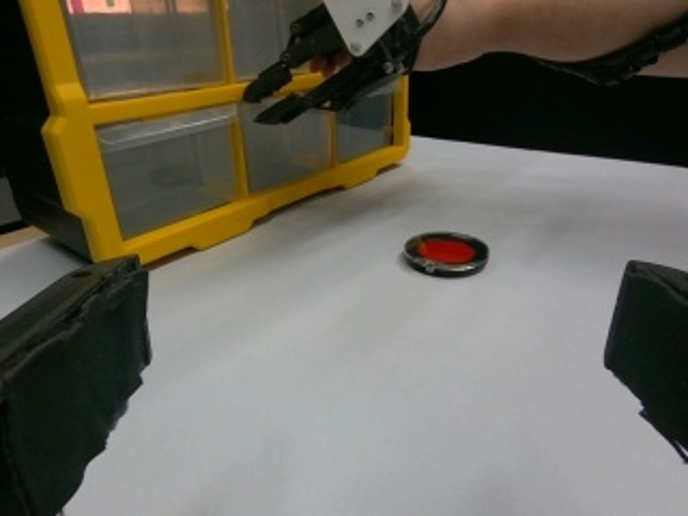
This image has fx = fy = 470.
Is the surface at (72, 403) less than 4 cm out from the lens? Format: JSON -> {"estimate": false}
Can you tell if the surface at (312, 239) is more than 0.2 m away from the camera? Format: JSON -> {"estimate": true}
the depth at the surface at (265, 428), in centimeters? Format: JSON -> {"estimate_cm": 20}
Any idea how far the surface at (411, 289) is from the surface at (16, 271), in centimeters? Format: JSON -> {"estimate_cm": 30}
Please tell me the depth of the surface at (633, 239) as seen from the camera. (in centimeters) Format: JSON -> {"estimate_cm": 37}
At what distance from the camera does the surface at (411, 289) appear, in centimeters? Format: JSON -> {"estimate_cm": 31}
